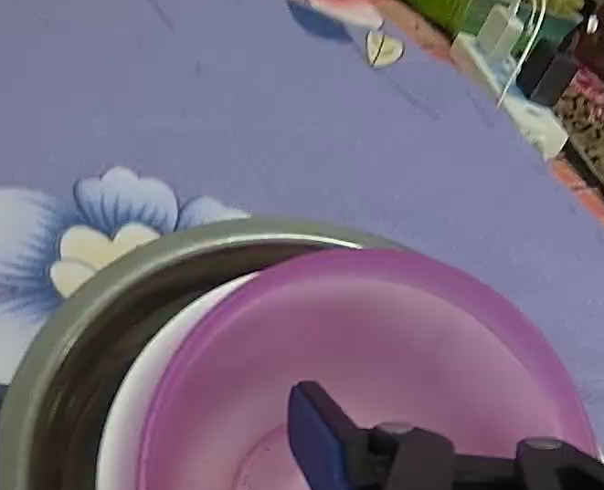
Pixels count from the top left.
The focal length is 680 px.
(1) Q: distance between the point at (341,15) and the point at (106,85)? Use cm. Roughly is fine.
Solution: ~25cm
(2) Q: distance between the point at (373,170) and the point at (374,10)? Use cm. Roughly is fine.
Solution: ~26cm
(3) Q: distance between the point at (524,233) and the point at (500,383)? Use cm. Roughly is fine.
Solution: ~24cm
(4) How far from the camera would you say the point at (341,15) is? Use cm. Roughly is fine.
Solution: ~53cm
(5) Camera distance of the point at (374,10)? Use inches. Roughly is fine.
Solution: ~22in
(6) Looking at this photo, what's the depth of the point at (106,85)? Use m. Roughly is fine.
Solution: ~0.35m
